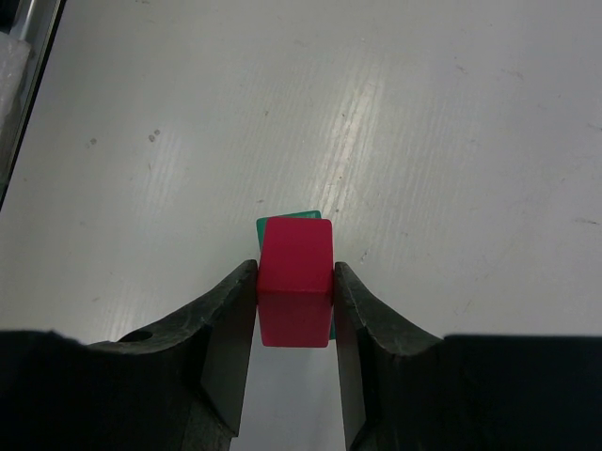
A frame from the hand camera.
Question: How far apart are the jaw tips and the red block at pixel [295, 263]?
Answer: 5 mm away.

